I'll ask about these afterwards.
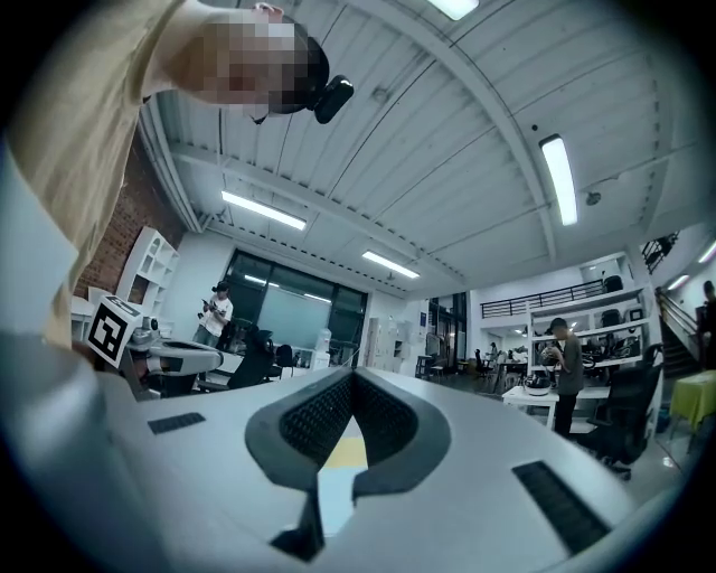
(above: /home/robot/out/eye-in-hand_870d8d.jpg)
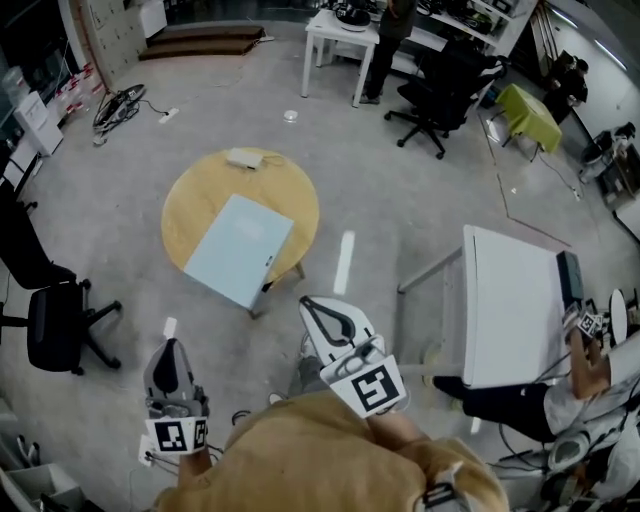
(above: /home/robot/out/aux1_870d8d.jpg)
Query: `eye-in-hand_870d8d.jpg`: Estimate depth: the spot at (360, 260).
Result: 4.30 m
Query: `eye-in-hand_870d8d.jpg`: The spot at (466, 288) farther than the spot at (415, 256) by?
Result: 0.95 m
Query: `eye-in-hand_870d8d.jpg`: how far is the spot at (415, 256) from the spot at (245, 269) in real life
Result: 4.35 m
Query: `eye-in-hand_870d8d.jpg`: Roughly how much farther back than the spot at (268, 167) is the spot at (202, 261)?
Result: 1.41 m
